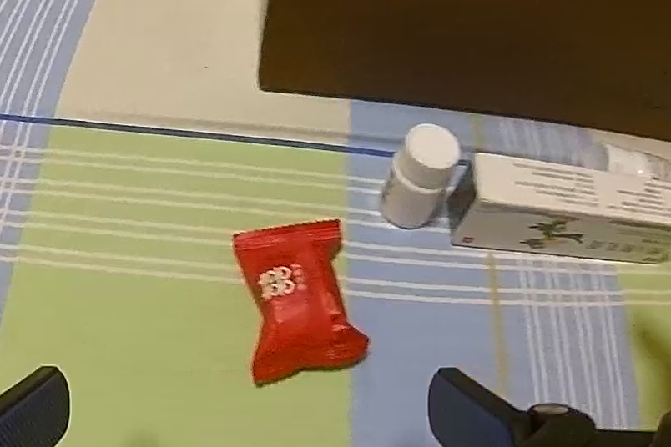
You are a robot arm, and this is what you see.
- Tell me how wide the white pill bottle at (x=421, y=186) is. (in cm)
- The white pill bottle at (x=421, y=186): about 3.0 centimeters.
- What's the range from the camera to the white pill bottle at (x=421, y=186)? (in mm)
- Roughly 260 millimeters from the viewpoint.
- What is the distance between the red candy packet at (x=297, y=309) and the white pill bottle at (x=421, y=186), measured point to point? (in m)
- Around 0.076 meters.
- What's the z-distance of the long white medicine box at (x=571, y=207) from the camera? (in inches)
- I'd say 10.0 inches.
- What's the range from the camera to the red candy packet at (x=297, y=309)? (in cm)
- Its depth is about 24.0 centimeters.
